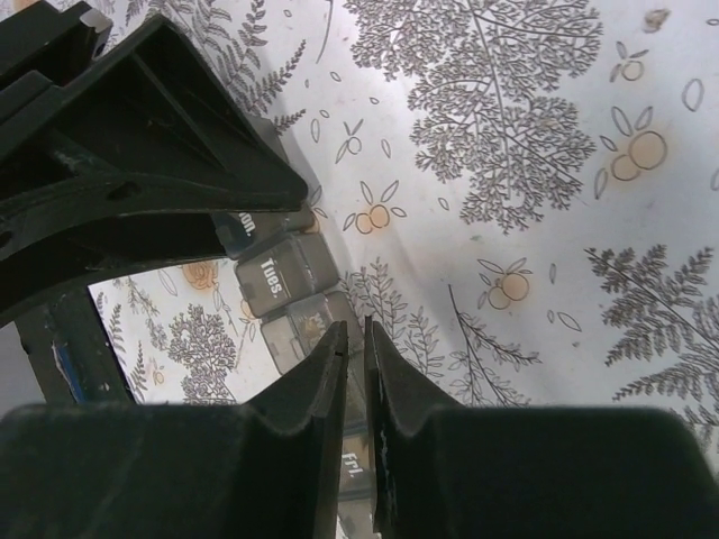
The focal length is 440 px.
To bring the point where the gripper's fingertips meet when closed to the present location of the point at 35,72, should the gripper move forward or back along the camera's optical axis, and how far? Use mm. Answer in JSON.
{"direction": "back", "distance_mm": 41}

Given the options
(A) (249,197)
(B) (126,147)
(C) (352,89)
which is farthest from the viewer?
(C) (352,89)

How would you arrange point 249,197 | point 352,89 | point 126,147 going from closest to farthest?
point 126,147
point 249,197
point 352,89

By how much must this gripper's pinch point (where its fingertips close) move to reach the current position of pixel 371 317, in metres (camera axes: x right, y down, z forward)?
(0.006, 0.000, 0.044)

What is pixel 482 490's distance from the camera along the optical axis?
34mm

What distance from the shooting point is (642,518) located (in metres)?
0.029

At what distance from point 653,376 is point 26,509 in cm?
16.7

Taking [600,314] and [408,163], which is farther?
[408,163]

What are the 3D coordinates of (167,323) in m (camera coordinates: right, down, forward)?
(-0.118, 0.030, 0.270)

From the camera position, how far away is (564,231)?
150 millimetres

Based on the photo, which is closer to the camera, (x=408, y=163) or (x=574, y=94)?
(x=574, y=94)

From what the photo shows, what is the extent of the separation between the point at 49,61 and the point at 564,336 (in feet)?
0.636

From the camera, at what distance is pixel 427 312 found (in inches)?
7.15

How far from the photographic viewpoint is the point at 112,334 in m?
0.304

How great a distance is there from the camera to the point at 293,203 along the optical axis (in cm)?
17.7

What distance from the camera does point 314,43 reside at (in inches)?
7.28

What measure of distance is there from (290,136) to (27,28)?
99mm

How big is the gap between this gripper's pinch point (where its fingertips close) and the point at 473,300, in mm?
51

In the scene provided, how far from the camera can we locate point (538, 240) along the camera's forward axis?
15.5 centimetres

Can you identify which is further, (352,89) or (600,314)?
(352,89)

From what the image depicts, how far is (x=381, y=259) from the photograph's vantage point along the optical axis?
0.188 metres

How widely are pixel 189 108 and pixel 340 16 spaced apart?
0.073m

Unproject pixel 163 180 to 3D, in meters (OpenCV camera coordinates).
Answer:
(-0.057, -0.028, 0.128)

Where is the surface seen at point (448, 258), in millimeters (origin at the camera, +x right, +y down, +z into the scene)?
(35, -6, 173)

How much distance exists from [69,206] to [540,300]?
0.486 ft

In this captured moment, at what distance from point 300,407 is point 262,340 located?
160mm

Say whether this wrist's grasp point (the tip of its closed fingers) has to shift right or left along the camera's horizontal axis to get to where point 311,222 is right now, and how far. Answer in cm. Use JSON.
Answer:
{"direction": "left", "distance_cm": 2.0}
